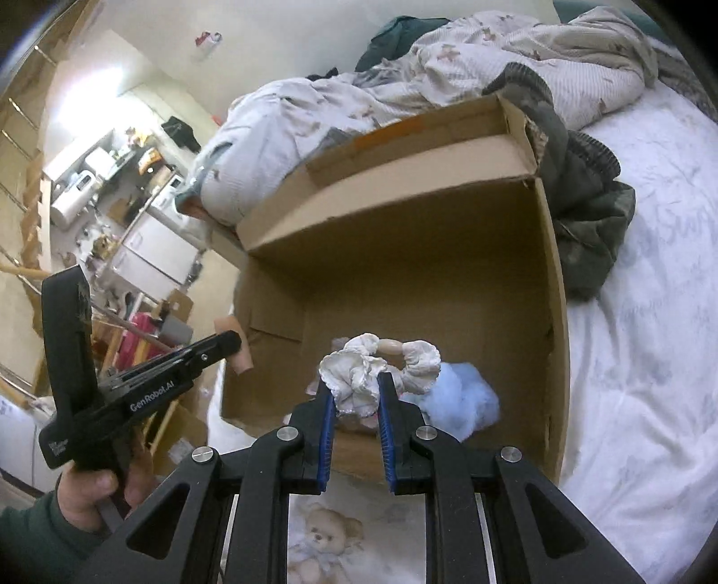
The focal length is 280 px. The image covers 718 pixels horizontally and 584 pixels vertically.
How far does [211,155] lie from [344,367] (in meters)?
0.763

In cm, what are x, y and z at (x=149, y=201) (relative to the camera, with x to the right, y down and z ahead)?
(-214.7, -114.0, 208.5)

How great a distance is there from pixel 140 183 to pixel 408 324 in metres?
3.351

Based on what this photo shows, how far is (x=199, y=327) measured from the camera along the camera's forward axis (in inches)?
69.93

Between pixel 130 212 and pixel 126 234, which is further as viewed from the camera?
pixel 130 212

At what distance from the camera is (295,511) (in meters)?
0.241

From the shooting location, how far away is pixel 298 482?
0.065 meters

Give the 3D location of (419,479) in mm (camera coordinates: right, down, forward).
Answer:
(17, 46, 65)

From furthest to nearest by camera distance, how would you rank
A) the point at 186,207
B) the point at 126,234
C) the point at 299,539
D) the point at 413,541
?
the point at 126,234
the point at 186,207
the point at 299,539
the point at 413,541

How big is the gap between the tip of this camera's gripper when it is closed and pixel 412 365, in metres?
0.028

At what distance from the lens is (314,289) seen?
354 millimetres

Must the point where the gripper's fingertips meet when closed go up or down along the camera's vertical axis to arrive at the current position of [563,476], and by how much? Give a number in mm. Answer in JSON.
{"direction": "down", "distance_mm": 87}

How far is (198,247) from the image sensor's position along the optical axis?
2577 mm

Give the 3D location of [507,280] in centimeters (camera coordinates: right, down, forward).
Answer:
(13.5, -2.8, 22.1)

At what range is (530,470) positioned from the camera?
0.058 m

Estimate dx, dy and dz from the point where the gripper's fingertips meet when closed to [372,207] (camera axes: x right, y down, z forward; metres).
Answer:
(0.010, -0.112, 0.062)

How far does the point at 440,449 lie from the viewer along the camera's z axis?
7.1cm

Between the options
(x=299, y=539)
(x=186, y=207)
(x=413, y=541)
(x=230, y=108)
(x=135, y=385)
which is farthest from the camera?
(x=230, y=108)

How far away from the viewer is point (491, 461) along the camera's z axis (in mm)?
68

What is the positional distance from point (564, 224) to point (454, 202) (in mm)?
111

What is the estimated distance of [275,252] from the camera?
27.7cm

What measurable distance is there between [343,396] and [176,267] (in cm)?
286.1

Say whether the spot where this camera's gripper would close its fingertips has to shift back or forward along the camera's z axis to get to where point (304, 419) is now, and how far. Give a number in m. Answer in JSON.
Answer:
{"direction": "back", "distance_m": 0.038}

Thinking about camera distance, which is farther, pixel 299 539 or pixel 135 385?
pixel 299 539

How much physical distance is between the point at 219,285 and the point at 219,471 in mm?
2106

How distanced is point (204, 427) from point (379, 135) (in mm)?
1343

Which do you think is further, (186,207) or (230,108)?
(230,108)
